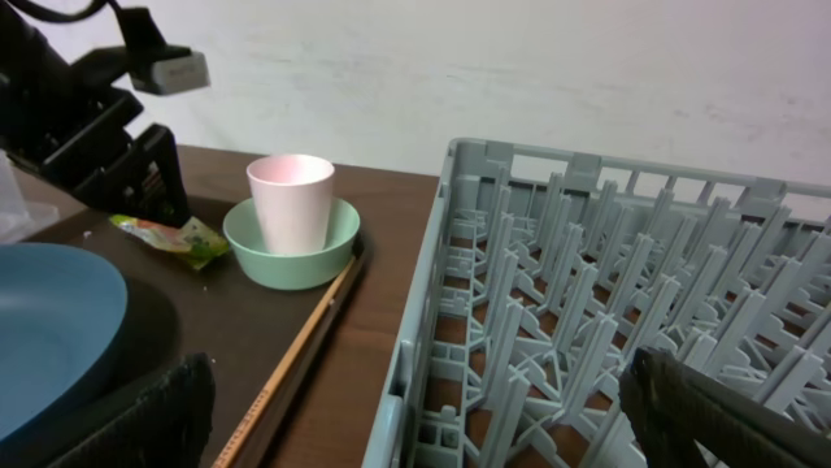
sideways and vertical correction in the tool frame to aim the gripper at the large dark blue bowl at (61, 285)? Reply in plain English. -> The gripper should go 10.5 inches left and 3.8 inches down.
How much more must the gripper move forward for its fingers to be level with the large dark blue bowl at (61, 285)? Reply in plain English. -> 7.7 inches forward.
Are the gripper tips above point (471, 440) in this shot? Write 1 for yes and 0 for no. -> 1.
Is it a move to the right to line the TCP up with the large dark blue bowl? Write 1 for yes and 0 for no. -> 0
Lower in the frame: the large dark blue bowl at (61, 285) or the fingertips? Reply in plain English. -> The fingertips are lower in the frame.
